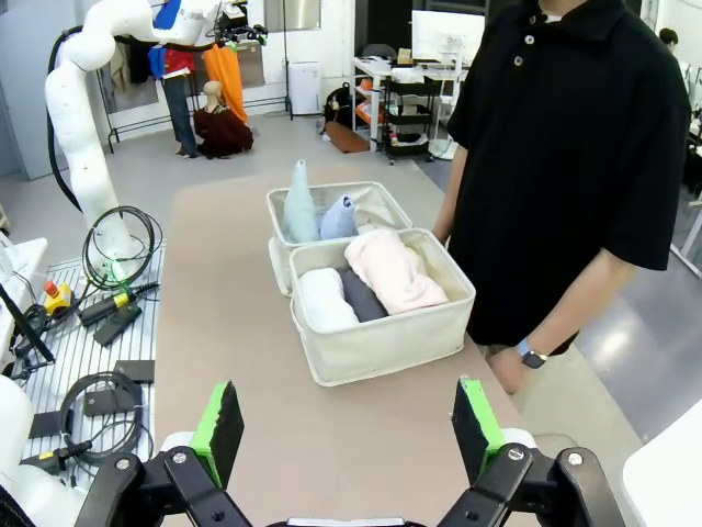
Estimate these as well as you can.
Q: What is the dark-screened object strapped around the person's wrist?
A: A wristwatch
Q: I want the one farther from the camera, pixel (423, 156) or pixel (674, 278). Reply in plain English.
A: In terms of distance to the camera, between pixel (423, 156) and pixel (674, 278) the larger belongs to pixel (423, 156).
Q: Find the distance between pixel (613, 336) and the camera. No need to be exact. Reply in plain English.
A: The depth at pixel (613, 336) is 1.9 meters.
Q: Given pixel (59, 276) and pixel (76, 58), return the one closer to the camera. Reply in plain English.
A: Between pixel (59, 276) and pixel (76, 58), the lens is nearest to pixel (76, 58).
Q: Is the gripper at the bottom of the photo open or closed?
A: The gripper is open.
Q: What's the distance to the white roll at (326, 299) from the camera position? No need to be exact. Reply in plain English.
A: The picture puts the white roll at (326, 299) at a depth of 0.7 meters.
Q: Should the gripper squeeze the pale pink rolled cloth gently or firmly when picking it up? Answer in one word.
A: Gently
